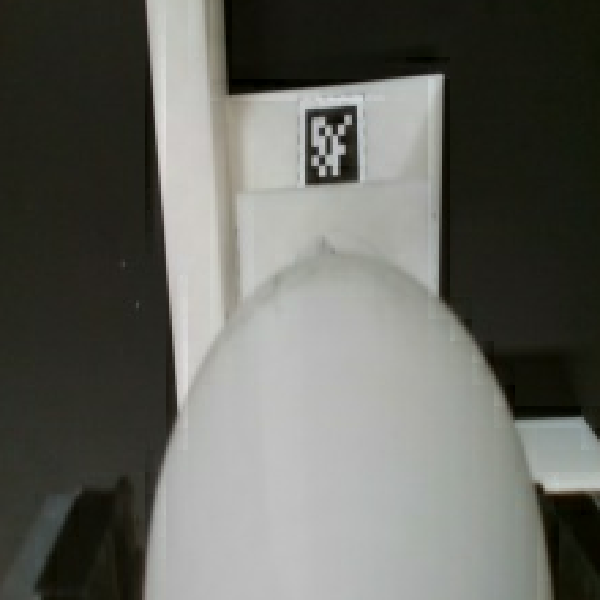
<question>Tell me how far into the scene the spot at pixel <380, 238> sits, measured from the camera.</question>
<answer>Somewhere near 4.9 in.</answer>
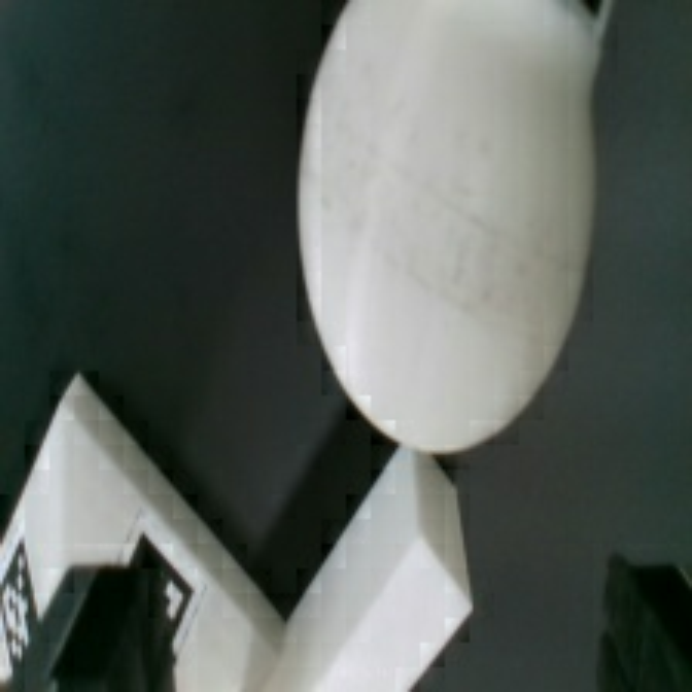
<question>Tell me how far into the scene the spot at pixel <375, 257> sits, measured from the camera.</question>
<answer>Somewhere near 3.3 in.</answer>
